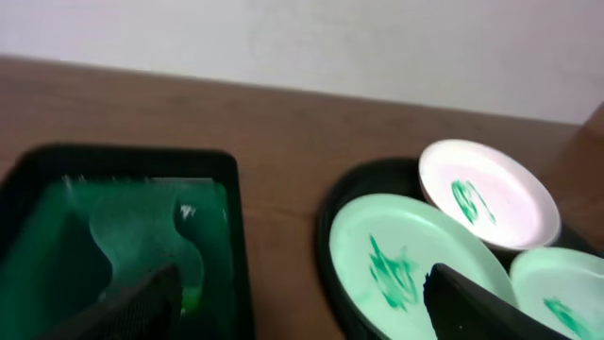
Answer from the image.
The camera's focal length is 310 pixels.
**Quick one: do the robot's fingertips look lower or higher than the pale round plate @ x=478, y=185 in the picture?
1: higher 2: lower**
2

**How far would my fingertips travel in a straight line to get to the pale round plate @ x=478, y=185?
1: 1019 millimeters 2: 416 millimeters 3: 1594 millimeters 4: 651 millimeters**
2

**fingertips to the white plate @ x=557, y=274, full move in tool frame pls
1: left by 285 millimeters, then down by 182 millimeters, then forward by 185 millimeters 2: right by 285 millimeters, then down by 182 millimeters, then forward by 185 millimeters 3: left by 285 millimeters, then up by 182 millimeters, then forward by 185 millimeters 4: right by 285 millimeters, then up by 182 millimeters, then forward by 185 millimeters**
2

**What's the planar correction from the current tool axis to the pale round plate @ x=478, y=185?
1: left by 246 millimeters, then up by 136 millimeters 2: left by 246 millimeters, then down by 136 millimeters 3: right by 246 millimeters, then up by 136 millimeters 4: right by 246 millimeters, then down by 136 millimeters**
4

